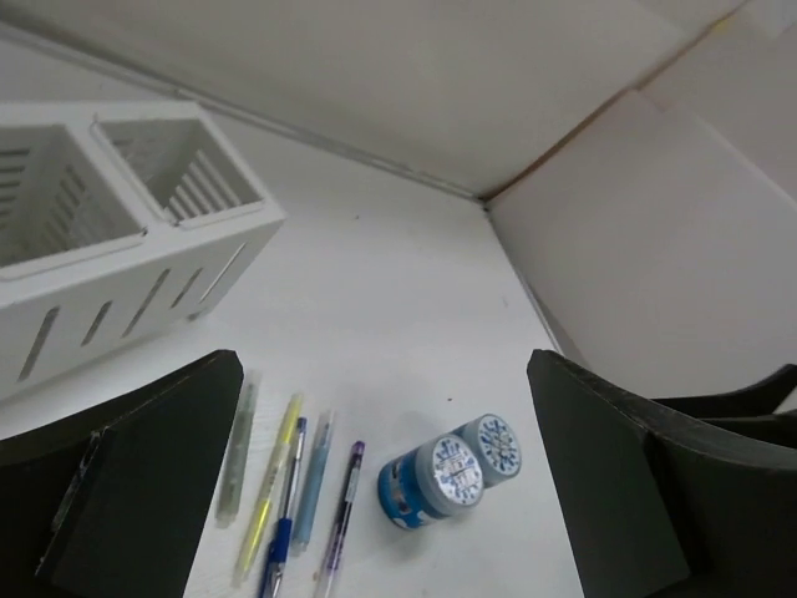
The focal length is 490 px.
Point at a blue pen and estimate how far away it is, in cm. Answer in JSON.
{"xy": [305, 516], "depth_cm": 36.7}
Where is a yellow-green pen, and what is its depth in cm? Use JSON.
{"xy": [278, 460], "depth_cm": 37.8}
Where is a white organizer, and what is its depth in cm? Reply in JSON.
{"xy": [133, 212], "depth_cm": 25.4}
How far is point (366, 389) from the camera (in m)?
0.486
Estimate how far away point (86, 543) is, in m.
0.079
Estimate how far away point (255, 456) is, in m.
0.370
